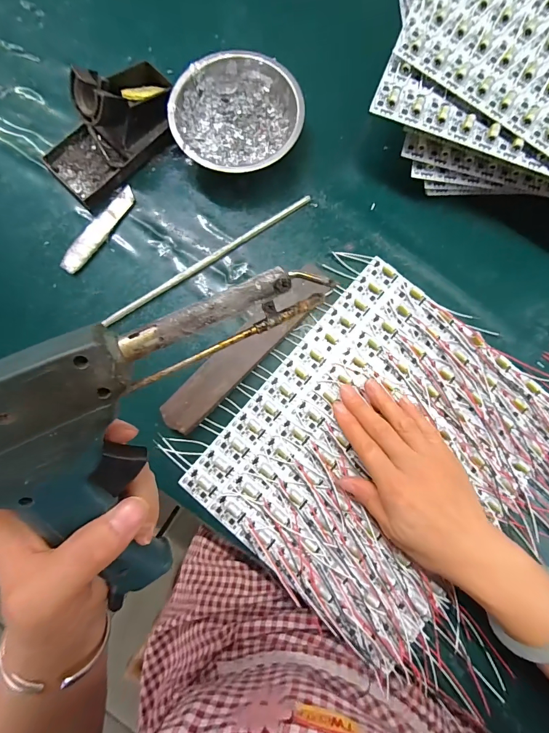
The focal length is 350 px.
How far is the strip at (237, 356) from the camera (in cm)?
32.8
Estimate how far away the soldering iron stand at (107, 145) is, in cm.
33.7
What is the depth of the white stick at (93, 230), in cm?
35.0
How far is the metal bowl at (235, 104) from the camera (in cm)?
35.4
